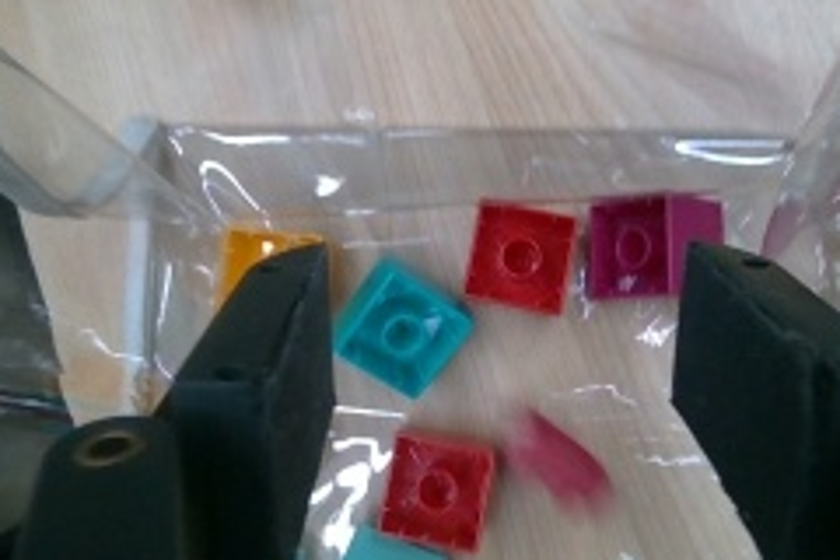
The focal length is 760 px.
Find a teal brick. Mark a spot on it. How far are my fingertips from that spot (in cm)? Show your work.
Where the fingertips would meet: at (503, 289), depth ≈ 11.2 cm
Teal brick: at (404, 327), depth ≈ 24.7 cm
Forward = object depth - fingertip depth = 24.7 - 11.2 = 13.5 cm
Right of the fingertips ≈ -2.1 cm
Down from the fingertips ≈ 2.0 cm
Distance = √(forward² + right² + down²) = √(13.5² + (-2.1)² + 2.0²) = 13.8 cm
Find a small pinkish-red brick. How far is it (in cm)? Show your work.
Pixel: (561, 456)
Opposite edges: (512, 429), (604, 499)
Span in the image = √((604 - 512)² + (499 - 429)²) = 116 px
Physical span ≈ 3.7 cm
Depth = focal length × physical span / span in the image = 760 × 3.7 / 116 = 24.2 cm
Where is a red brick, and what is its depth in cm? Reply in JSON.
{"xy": [519, 257], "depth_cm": 24.5}
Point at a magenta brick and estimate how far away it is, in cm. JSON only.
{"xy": [652, 243], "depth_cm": 23.7}
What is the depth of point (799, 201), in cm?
25.6
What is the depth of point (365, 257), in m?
0.265
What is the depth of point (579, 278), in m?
0.257
